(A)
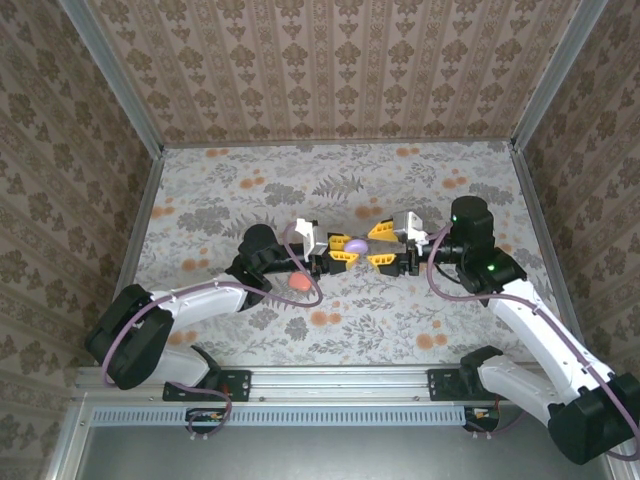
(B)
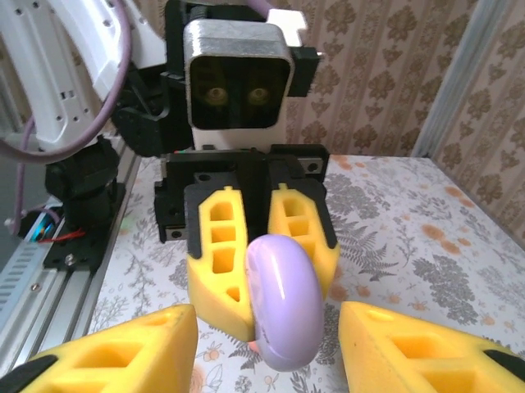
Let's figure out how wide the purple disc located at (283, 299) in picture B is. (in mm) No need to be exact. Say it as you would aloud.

twenty-five millimetres

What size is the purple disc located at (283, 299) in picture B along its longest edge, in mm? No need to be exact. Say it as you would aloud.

forty-six millimetres

